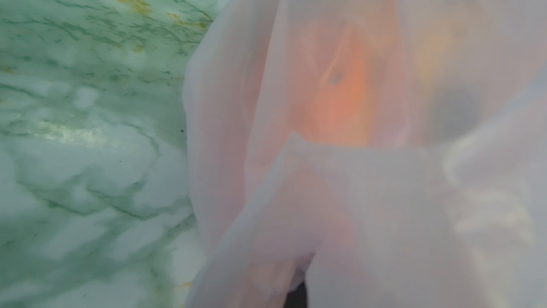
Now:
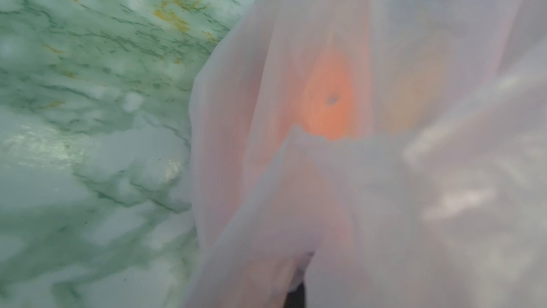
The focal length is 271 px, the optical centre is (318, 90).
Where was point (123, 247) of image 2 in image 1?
[81, 260]
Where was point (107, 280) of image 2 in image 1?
[63, 296]
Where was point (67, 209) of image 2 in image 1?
[13, 221]
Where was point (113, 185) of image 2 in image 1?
[66, 192]
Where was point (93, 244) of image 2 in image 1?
[45, 258]
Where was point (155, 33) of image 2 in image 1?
[110, 17]
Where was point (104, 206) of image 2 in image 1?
[56, 216]
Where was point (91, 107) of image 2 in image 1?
[35, 106]
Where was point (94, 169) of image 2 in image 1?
[42, 176]
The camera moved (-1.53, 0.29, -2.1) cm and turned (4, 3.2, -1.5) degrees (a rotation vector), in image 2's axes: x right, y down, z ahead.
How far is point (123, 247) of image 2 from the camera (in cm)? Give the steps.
Same point in image 1: (81, 260)
Lens distortion: small, but non-square pixels can throw off triangulation
Depth ≈ 11.5 cm
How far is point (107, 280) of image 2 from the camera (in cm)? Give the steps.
Same point in image 1: (63, 296)
Lens distortion: small, but non-square pixels can throw off triangulation
Depth ≈ 11.1 cm
